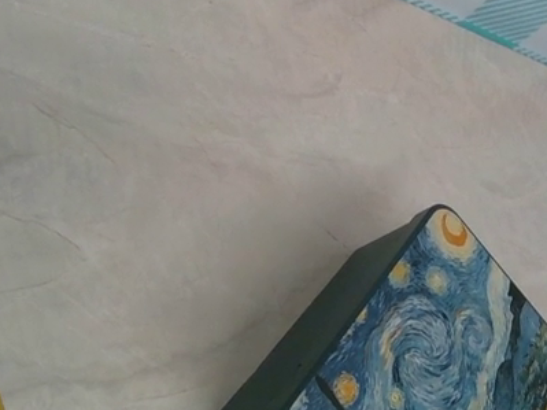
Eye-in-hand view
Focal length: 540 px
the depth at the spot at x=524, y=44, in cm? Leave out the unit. 61.8
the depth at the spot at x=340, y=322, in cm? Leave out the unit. 24.7
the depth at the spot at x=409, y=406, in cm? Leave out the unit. 24.2
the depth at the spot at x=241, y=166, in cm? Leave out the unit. 34.3
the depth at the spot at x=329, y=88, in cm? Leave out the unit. 41.3
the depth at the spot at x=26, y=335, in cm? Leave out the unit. 24.5
